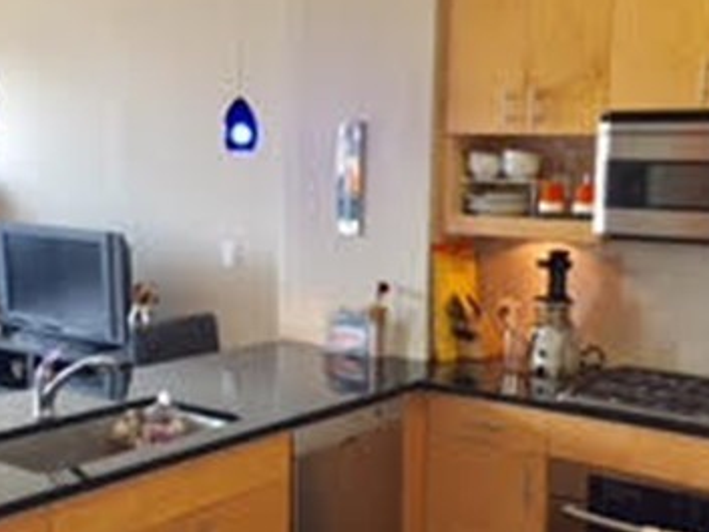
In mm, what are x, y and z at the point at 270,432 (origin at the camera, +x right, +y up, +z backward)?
(-232, -459, -2799)

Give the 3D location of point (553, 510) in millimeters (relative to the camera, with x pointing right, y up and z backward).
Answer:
(622, -767, -3161)

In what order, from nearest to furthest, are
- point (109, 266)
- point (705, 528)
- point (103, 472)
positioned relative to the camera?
point (103, 472) → point (705, 528) → point (109, 266)

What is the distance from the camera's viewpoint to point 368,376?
3428 mm

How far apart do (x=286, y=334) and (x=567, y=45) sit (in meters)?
1.58

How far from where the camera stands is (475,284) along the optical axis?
3.80m

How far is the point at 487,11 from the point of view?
3488 millimetres

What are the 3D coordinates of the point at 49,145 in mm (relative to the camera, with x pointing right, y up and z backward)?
(-1609, 633, -5452)

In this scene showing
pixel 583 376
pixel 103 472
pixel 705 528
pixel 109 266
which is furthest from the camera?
pixel 109 266

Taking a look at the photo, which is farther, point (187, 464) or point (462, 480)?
point (462, 480)

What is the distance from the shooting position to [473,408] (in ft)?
10.9

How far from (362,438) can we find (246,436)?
1.88 ft

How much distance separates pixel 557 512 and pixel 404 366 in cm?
77

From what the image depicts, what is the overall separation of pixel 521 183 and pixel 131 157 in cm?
225

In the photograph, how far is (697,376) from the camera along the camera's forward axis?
3419 mm

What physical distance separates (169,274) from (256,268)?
55 cm

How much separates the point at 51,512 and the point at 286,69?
2.58 meters

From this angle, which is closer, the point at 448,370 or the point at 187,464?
the point at 187,464

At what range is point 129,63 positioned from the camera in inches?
198

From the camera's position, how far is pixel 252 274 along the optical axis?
469 centimetres

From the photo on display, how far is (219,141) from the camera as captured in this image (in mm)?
4755

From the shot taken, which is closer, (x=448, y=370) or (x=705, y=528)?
(x=705, y=528)

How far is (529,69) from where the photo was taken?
11.2 ft
